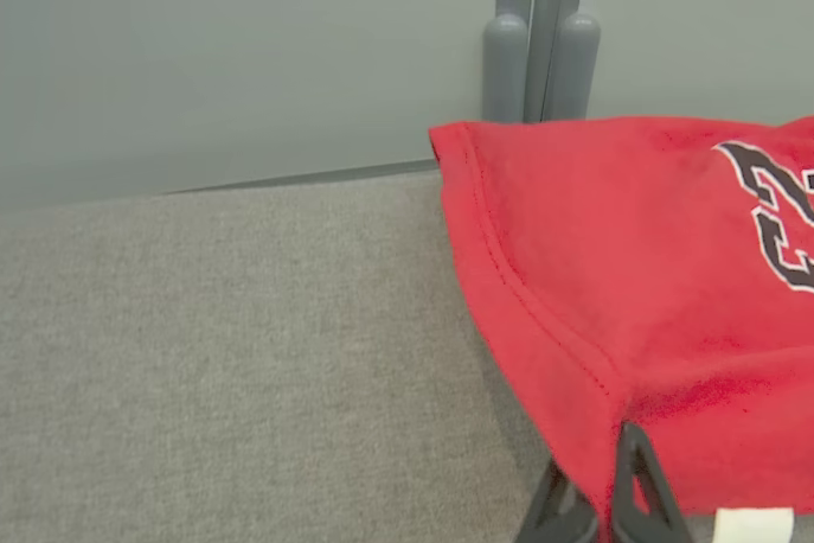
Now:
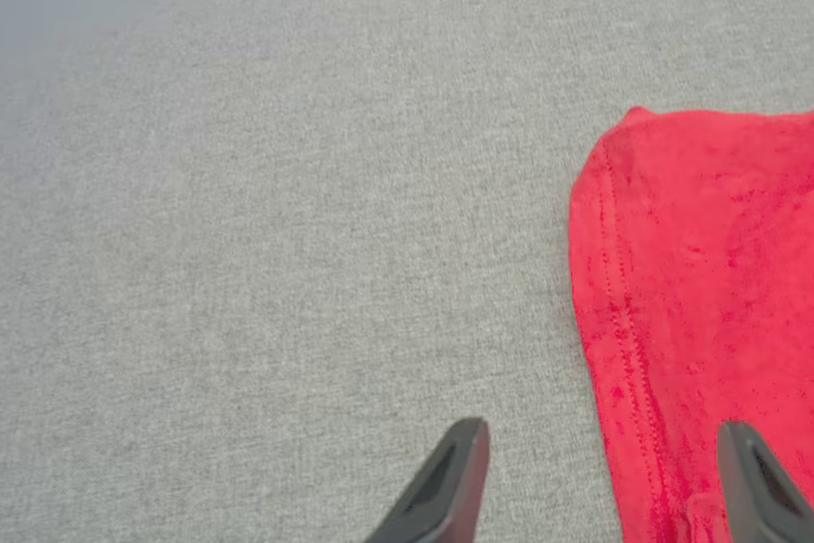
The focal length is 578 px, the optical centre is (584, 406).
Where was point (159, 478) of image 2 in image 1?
out of view
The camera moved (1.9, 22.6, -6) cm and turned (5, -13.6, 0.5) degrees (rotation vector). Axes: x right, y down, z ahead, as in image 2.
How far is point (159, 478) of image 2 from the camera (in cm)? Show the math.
Same point in image 1: out of view, so can't triangulate
Depth by eye ≈ 18.6 cm
